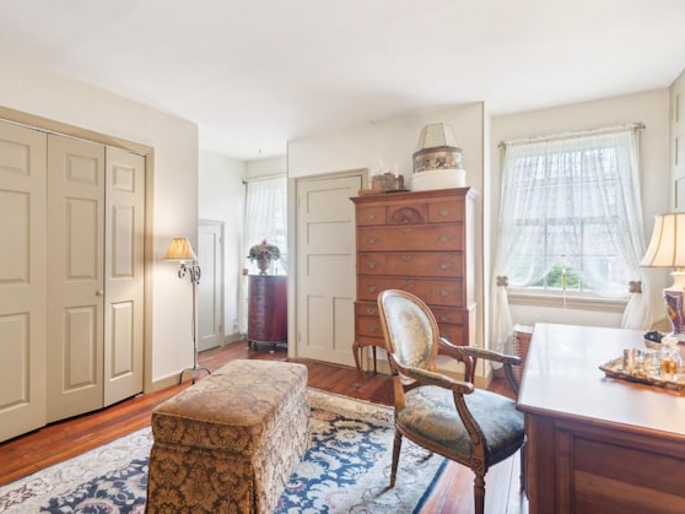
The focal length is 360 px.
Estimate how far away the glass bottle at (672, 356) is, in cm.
125.2
